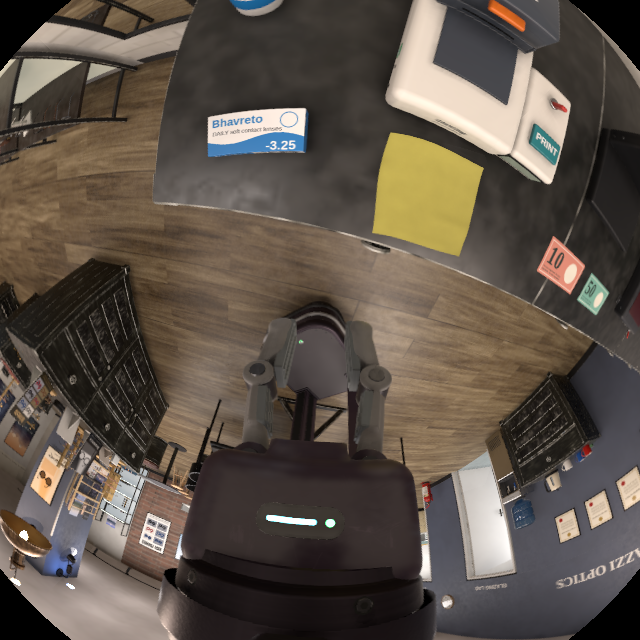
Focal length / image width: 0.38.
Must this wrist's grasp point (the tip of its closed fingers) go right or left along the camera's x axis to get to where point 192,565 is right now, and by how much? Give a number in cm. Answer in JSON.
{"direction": "left", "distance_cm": 2.6}

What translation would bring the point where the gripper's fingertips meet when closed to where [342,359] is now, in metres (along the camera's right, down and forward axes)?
(0.120, 0.199, 1.170)

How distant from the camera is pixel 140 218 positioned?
3.639 feet

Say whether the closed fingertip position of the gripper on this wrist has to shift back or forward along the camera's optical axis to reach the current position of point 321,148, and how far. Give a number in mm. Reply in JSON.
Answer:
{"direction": "forward", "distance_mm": 109}

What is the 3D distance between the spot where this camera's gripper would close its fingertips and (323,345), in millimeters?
1124

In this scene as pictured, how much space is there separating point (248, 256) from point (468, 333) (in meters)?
1.501

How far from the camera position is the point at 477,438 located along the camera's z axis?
2453 mm

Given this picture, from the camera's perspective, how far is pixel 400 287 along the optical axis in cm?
131.7

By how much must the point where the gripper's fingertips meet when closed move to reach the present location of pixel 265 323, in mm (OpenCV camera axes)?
(-345, 10, 1399)

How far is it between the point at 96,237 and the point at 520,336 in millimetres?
3282

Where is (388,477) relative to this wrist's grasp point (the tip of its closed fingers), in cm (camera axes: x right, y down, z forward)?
(1.6, 2.5, -7.1)

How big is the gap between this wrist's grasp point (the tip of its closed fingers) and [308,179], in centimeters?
22.0

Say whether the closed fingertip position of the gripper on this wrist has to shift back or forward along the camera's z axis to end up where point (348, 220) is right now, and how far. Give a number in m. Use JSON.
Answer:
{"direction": "forward", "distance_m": 0.159}

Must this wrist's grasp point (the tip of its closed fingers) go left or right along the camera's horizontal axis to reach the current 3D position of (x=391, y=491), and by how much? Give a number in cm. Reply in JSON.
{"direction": "right", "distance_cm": 1.7}

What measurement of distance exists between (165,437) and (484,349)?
421.8cm

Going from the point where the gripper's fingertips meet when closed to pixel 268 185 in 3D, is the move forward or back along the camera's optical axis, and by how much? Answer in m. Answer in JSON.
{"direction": "forward", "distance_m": 0.137}

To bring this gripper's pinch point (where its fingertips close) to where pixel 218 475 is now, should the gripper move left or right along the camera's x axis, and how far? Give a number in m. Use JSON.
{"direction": "left", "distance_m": 0.025}

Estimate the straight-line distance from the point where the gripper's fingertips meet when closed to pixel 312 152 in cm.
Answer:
23.2

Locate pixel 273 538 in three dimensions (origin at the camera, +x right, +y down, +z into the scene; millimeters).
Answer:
(-10, 46, 36)

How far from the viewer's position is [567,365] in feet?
5.441
